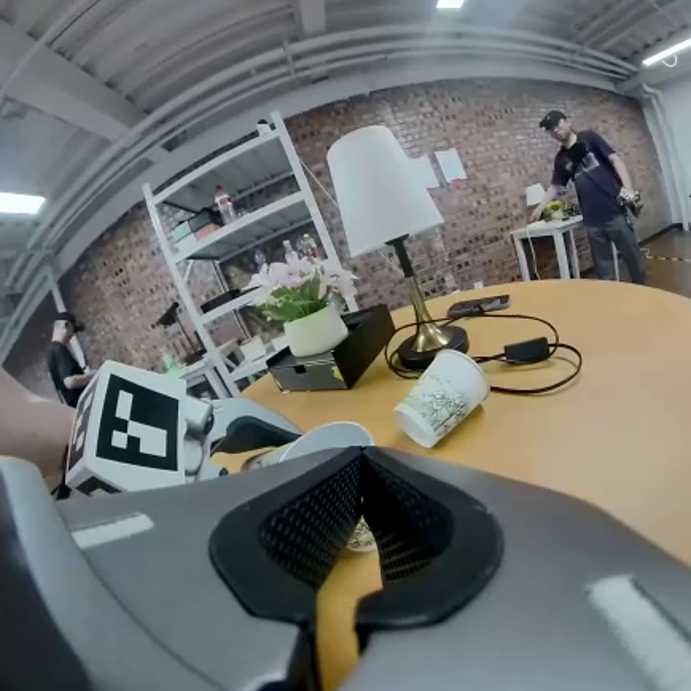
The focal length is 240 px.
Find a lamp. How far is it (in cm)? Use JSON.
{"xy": [386, 204], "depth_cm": 29.7}
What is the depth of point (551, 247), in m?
1.990
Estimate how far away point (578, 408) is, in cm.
18.6
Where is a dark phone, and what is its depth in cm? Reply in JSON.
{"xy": [492, 303], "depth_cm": 50.5}
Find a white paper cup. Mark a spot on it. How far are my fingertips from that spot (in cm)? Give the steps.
Where the fingertips would meet: at (348, 443), depth ≈ 10.7 cm
White paper cup: at (452, 386), depth ≈ 22.4 cm
Ahead = object depth - fingertip depth = 22.4 - 10.7 = 11.7 cm
Right of the fingertips ≈ 9.5 cm
Down from the fingertips ≈ 0.1 cm
Total distance = sqrt(ahead^2 + right^2 + down^2) = sqrt(11.7^2 + 9.5^2 + 0.1^2) = 15.1 cm
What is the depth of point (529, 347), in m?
0.280
